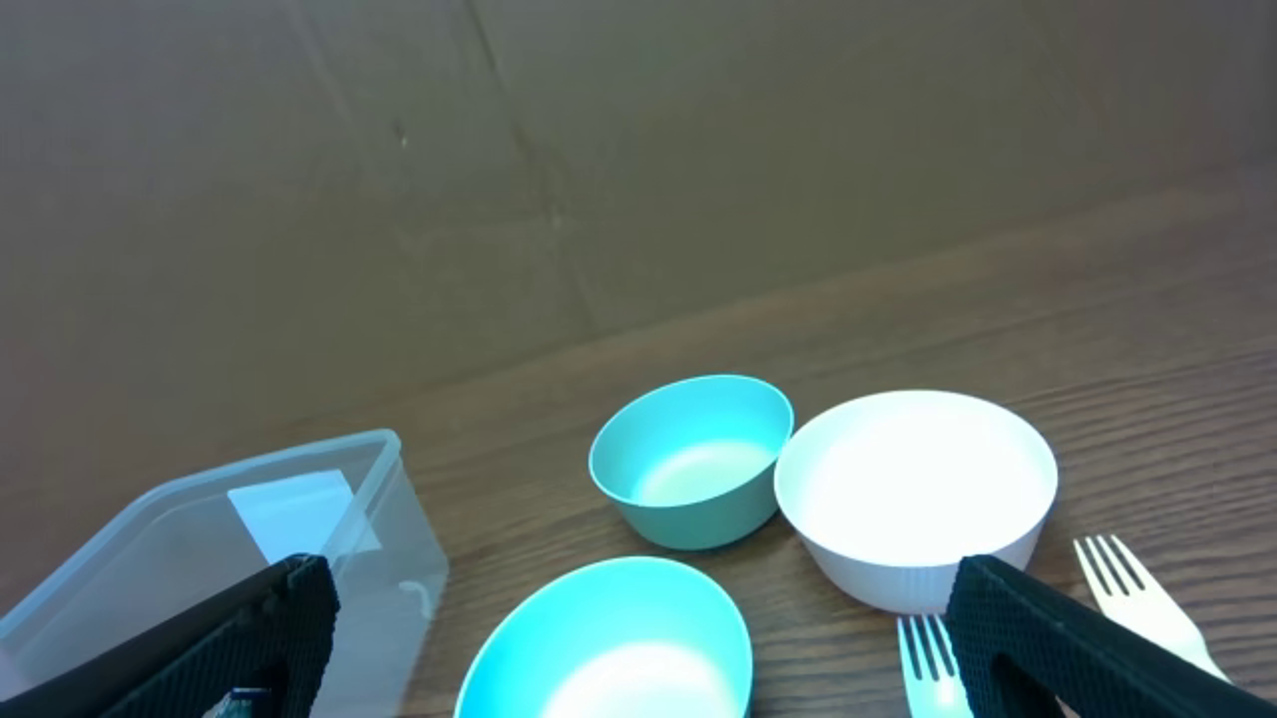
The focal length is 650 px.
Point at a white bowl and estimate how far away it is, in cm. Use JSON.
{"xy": [914, 471], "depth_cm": 33.1}
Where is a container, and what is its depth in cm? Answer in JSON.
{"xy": [322, 497], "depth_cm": 39.1}
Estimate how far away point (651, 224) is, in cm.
58.8
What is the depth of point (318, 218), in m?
0.590
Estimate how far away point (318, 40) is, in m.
0.522
